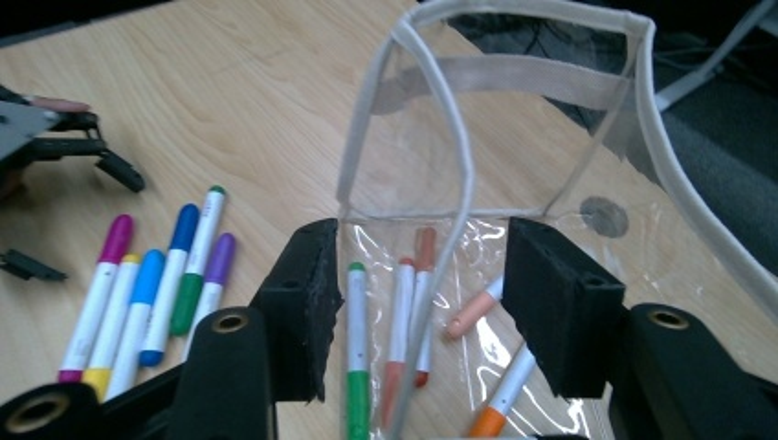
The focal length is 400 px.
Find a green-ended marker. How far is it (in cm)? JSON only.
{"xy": [189, 286], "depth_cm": 30.7}
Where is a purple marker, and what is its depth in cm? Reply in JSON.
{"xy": [120, 233], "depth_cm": 32.4}
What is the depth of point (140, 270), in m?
0.310
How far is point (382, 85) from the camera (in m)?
0.219
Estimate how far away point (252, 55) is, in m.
0.476
